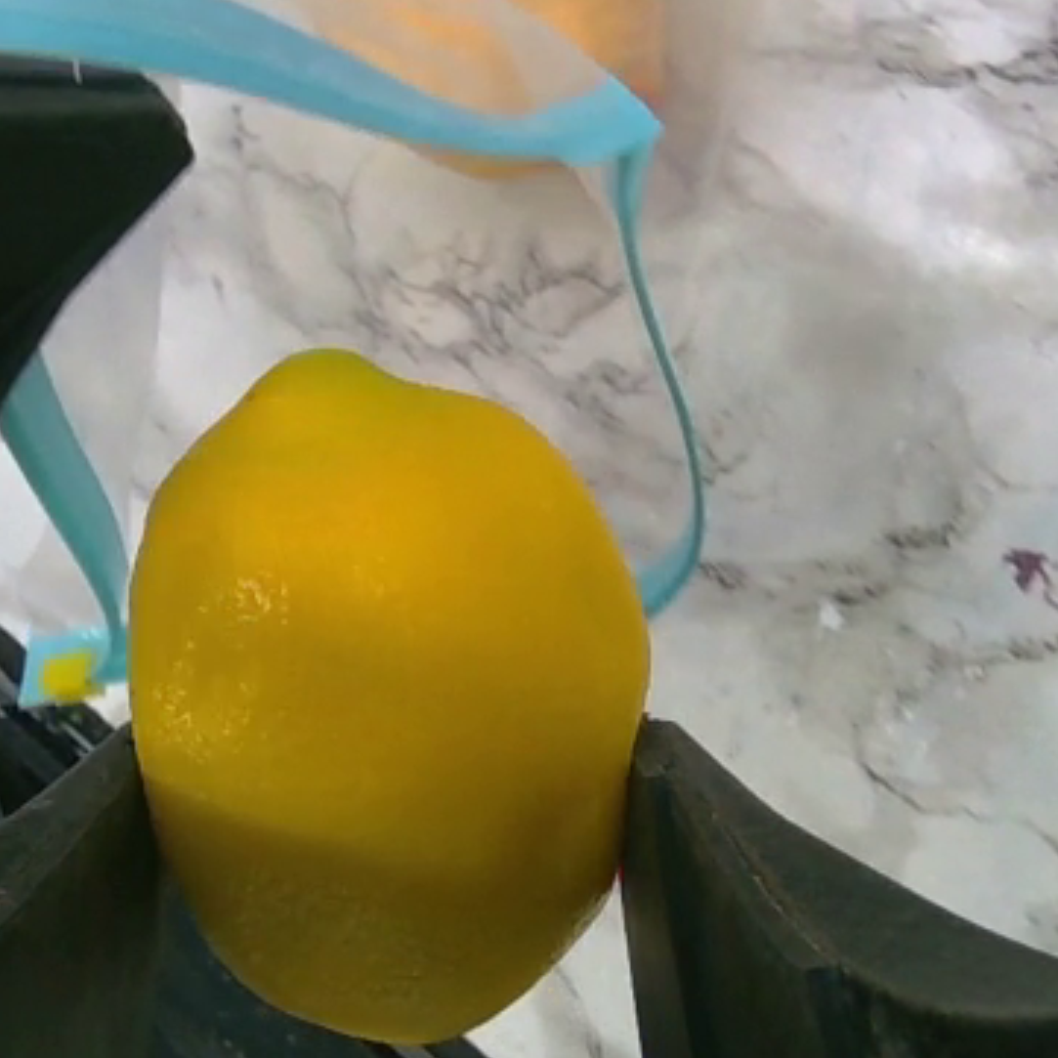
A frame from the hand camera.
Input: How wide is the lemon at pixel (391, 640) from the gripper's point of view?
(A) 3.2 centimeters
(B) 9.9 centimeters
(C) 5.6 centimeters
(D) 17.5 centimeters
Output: C
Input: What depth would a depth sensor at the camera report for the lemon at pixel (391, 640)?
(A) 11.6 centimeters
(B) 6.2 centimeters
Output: A
